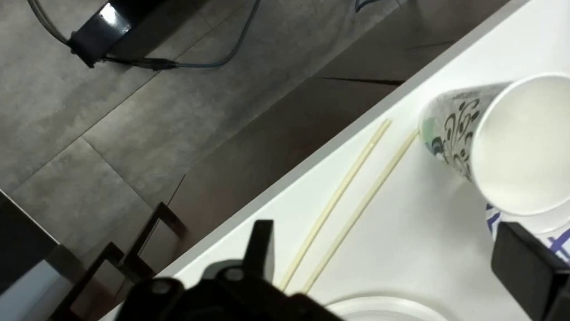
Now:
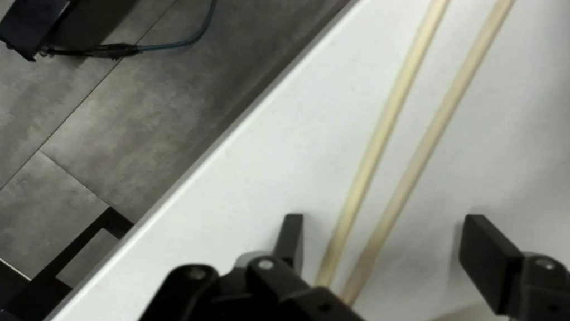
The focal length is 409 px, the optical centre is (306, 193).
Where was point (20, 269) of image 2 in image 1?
[51, 232]
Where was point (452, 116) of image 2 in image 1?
[369, 202]
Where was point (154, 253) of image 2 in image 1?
[230, 246]
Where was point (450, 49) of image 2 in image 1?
[370, 175]
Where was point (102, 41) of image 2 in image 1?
[147, 55]
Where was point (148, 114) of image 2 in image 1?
[176, 118]
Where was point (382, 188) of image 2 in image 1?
[334, 230]
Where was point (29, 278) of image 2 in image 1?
[57, 241]
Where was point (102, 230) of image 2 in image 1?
[158, 218]
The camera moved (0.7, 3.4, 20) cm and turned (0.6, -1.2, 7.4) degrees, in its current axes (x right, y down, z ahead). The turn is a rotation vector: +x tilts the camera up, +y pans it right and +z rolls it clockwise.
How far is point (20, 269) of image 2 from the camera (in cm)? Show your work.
Match in image 1: (51, 232)
Lens distortion: small
Corrected for the turn = (51, 232) rotated by (-0.6, 1.2, -7.4) degrees = (70, 267)
Shift in x = 70 - 20 = 50 px
Pixels from centre = 70 - 306 = -236 px
Depth = (focal length × move right - pixels from centre × move ahead) / shift = (409 × 0.7 - (-236) × 20) / 50 = (286.3 - (-4720)) / 50 = 5006.3 / 50 = 100.1 cm
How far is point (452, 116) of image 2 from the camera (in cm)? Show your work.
Match in image 1: (369, 202)
Lens distortion: small
Corrected for the turn = (369, 202) rotated by (-0.6, 1.2, -7.4) degrees = (379, 198)
Shift in y = 198 - 116 = 82 px
Pixels from centre = 198 - 193 = 5 px
Depth = (focal length × move down - pixels from centre × move ahead) / shift = (409 × 3.4 - 5 × 20) / 82 = (1390.6 - 100) / 82 = 1290.6 / 82 = 15.7 cm
